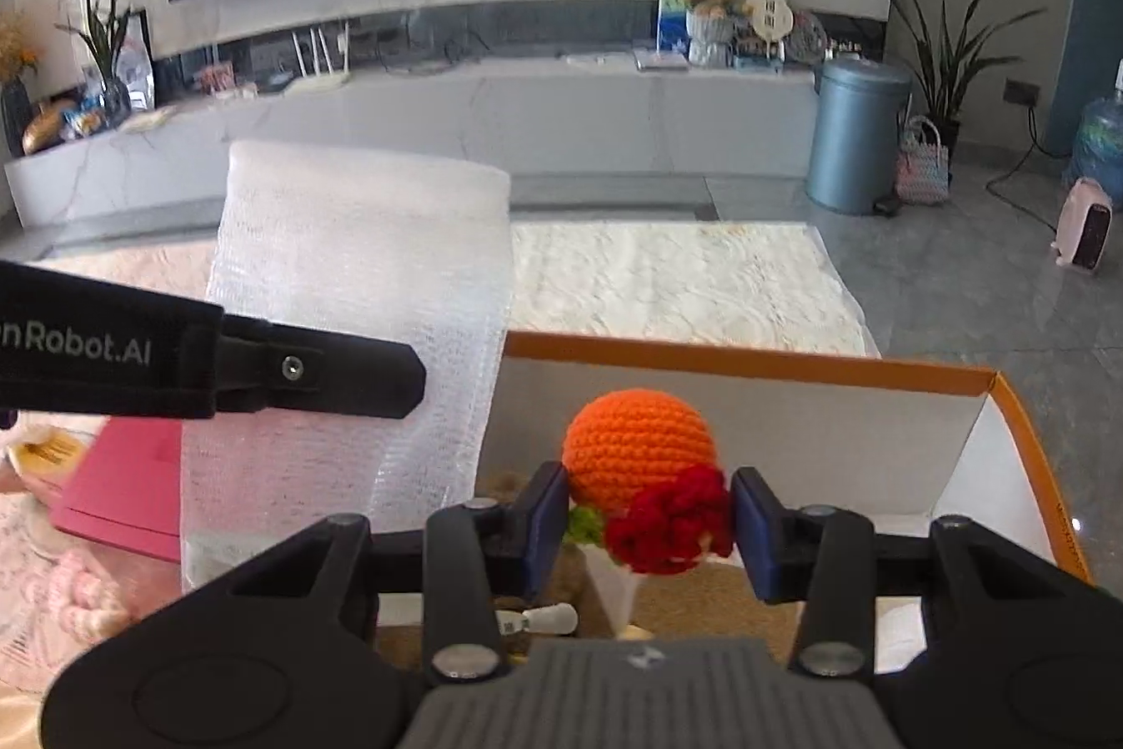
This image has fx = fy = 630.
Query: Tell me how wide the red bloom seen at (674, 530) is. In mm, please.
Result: 27 mm
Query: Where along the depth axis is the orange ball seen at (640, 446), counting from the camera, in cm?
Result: 12.9 cm
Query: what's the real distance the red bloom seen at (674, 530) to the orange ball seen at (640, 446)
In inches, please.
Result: 0.7 in
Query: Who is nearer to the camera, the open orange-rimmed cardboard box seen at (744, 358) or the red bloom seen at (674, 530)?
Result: The red bloom
